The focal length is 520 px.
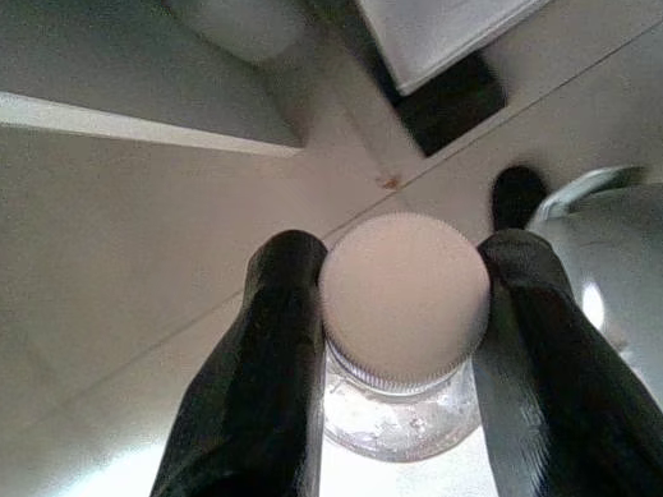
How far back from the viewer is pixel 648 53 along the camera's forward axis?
56.7 cm

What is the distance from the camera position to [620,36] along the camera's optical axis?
1.873ft

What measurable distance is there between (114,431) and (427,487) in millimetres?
436

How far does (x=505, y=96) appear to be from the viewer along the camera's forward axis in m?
0.60

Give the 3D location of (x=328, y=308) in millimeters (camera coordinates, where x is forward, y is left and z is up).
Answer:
(83, 0, -9)

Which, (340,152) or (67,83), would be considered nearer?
(67,83)

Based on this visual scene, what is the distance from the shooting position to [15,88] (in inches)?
9.02

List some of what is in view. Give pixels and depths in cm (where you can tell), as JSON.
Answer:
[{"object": "clear bottle", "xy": [404, 409]}, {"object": "white cap", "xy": [404, 299], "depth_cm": 8.2}]

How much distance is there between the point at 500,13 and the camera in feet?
1.62

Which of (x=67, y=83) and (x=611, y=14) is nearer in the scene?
(x=67, y=83)

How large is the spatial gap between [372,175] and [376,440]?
539 millimetres

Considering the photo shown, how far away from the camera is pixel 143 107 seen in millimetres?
328

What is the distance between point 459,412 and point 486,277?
3.5 cm

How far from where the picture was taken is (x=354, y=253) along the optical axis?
0.09 metres

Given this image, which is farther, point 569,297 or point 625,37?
point 625,37

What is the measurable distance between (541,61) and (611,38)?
8.2cm

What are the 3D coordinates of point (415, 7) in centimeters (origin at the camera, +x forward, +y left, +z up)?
(50.9, -8.4, 24.0)

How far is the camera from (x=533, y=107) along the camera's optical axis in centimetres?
59.3
